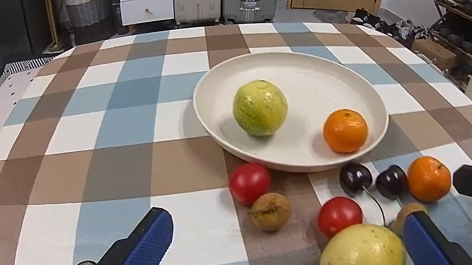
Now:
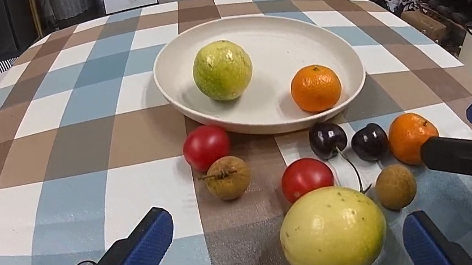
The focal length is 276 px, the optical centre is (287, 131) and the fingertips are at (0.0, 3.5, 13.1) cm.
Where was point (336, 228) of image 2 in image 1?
[371, 258]
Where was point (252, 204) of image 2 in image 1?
[290, 235]
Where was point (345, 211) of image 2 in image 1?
[378, 245]
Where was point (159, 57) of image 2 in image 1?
[197, 89]
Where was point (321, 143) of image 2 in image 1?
[350, 182]
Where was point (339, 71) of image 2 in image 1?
[365, 114]
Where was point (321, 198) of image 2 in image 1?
[358, 234]
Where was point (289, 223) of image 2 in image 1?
[330, 254]
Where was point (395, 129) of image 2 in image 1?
[414, 171]
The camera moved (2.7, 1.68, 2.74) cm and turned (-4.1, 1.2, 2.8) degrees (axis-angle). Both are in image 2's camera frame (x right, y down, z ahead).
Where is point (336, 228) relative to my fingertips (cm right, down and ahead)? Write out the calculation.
Match in image 1: (371, 258)
Lens distortion: too large to triangulate
Depth by eye ≈ 12.7 cm
Right of the camera ≈ 2.4 cm
Down from the camera ≈ 4.7 cm
From the fingertips = (right, down, depth) − fingertips = (2.4, 4.7, 12.7) − (0.0, 3.5, 13.1) = (2.4, 1.2, -0.4) cm
If I closed now, would that point be between the fingertips? maybe
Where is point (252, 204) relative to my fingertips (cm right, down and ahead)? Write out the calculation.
Match in image 1: (290, 235)
Lens distortion: small
Corrected for the turn = (290, 235) rotated by (4.1, -1.2, -2.8) degrees = (289, 213)
Shift in x = 289 − 252 = 37 px
Pixels from centre = 289 − 287 = 2 px
Depth = (focal length × move right − pixels from centre × move ahead) / shift = (276 × 2.7 − 2 × 2.74) / 37 = (745.2 − 5.48) / 37 = 739.72 / 37 = 20.0 cm
Right of the camera ≈ -2.6 cm
Down from the camera ≈ 5.5 cm
From the fingertips = (right, down, depth) − fingertips = (-2.6, 5.5, 20.0) − (0.0, 3.5, 13.1) = (-2.6, 2.0, 6.9) cm
If I closed now, would that point be between the fingertips? no
